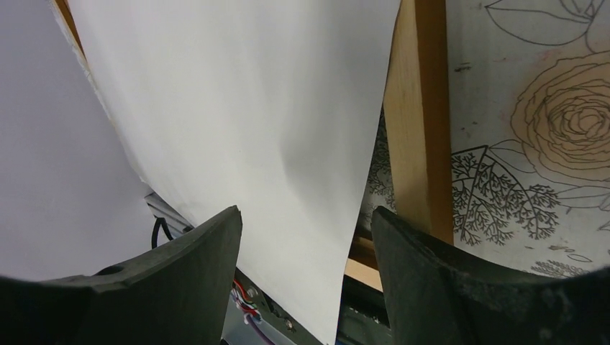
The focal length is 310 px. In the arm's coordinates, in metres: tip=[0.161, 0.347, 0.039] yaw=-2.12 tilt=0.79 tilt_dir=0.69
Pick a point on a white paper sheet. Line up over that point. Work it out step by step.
White paper sheet: pixel (237, 129)
Spot straight below the gripper: (352, 180)
Gap right in the image ≈ -0.106 m
Gap up in the image ≈ -0.006 m, ignoring height (the point only appears above the landing spot because of the viewpoint)
Image right, in the arm's axes = (cos(yaw), sin(yaw)) = (cos(-2.12), sin(-2.12)) = (-0.522, -0.853)
Image up, in the arm's axes = (-sin(yaw), cos(yaw)) = (0.853, -0.522)
Move = gap right * image right + gap up * image up = -0.106 * (-0.522, -0.853) + (-0.006) * (0.853, -0.522) = (0.050, 0.094) m
Goal = tip + move = (0.161, 0.347) + (0.050, 0.094) = (0.211, 0.441) m
Distance to move = sqrt(0.050^2 + 0.094^2) = 0.106 m
Lined up to begin with (within 0.02 m)? 0.106 >= 0.02, so no
